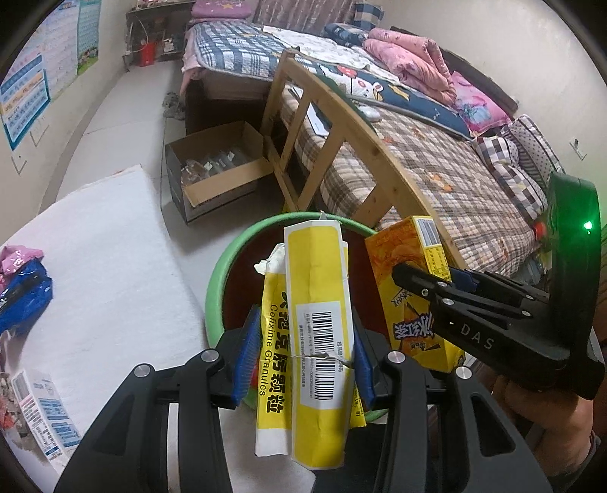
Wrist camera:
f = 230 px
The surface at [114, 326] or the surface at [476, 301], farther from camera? surface at [114, 326]
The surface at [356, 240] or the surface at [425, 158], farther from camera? surface at [425, 158]
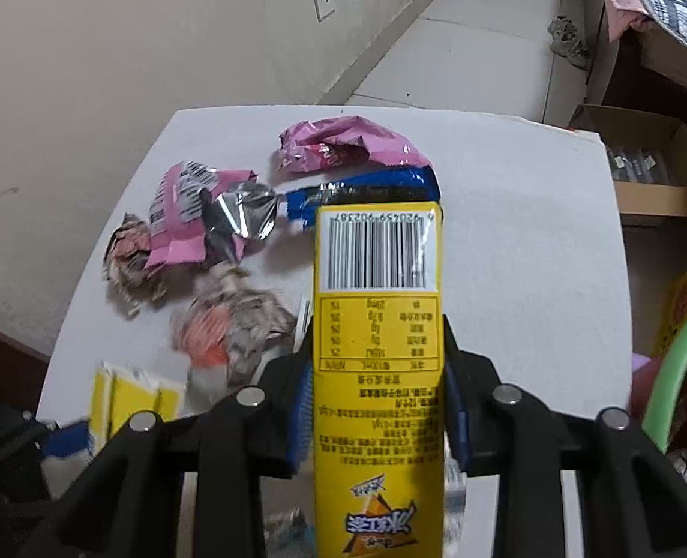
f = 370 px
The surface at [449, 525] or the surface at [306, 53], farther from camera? surface at [306, 53]
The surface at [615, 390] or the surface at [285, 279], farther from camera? surface at [285, 279]
